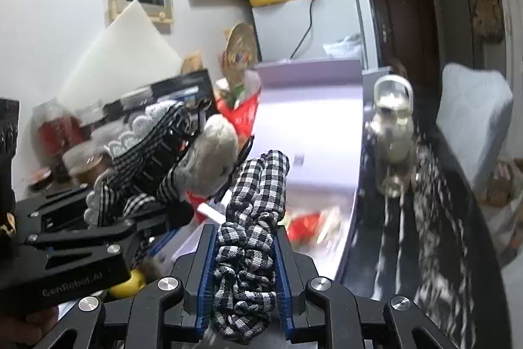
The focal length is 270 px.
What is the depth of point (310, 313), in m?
0.07
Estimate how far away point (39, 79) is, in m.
0.39
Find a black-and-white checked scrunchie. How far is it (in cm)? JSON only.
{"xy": [243, 270], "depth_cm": 9.8}
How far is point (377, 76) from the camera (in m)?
0.65
